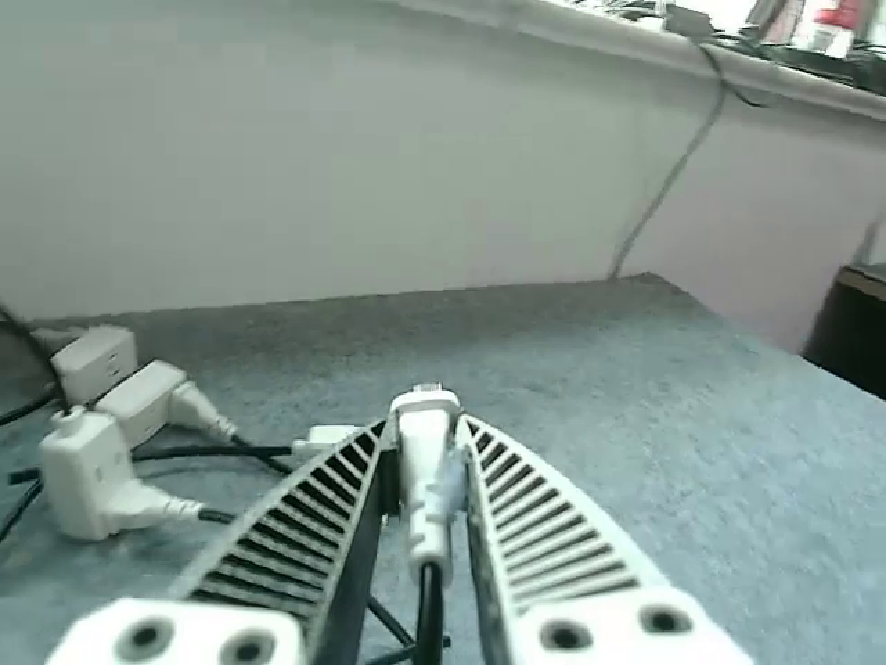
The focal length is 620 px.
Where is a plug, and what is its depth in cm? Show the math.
Location: (97, 360)
Edge pixels: (63, 385), (132, 334)
Span in the image = √((132 − 63)² + (385 − 334)²) = 86 px
True span ≈ 4.9 cm
Distance from the camera = focal length × true span ÷ span in the image = 620 × 4.9 ÷ 86 = 35.3 cm
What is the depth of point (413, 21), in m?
0.470
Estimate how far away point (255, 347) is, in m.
0.437
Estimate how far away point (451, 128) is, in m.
0.530
